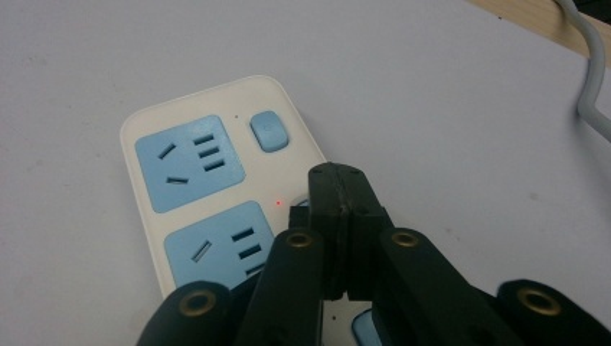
1. how about pixel (64, 149), is it farther than 20 cm from the camera
(Y/N)
N
2. How far does the camera sit from pixel (518, 36)?
~20.9 cm
3. How far away does pixel (424, 178) sit from the point where this was shot?
~15.5 cm
4. What distance is pixel (77, 212) from the camera at?
~13.6 cm
5. Is pixel (23, 302) in excess of 30 cm from the lens? (Y/N)
N
6. Looking at this photo, what's the depth of pixel (355, 293)?
~7.8 cm
